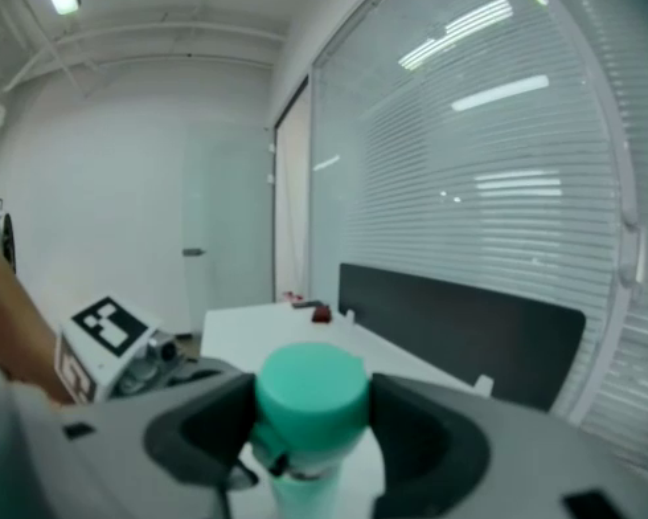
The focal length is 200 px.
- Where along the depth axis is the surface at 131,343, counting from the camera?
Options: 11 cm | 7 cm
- 11 cm
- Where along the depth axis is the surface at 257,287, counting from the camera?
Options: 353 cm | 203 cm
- 203 cm
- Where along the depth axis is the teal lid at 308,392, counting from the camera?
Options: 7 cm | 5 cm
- 7 cm
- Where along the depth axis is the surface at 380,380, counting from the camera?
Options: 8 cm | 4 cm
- 8 cm
